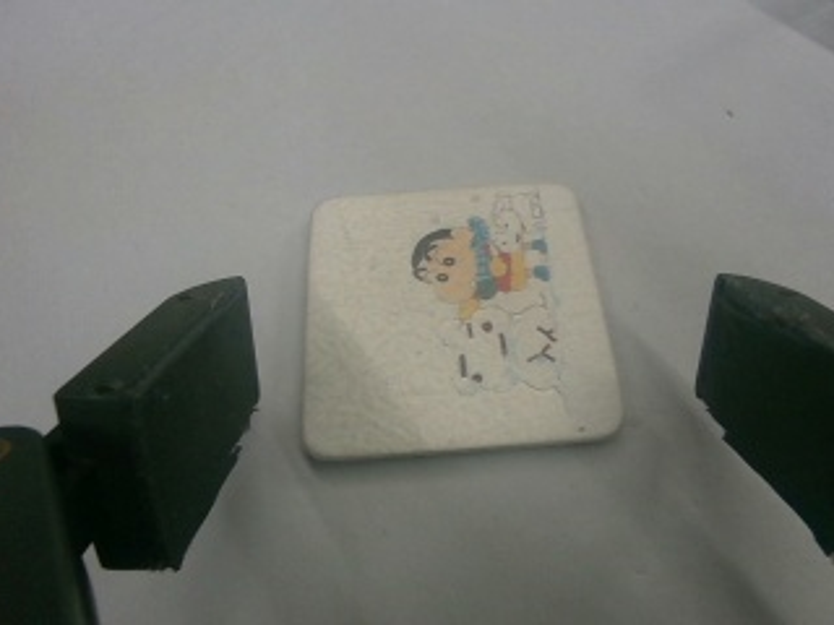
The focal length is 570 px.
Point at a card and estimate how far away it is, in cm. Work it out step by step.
Position in the image: (462, 360)
Endpoints: (308, 332), (599, 310)
Size in the image = sqrt((599 - 308)**2 + (332 - 310)**2) = 292 px
Actual size ~ 5.5 cm
Depth = focal length * actual size / size in the image = 570 * 5.5 / 292 = 10.7 cm
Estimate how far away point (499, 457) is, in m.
0.101
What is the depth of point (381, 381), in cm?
10.2
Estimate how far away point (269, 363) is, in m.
0.110
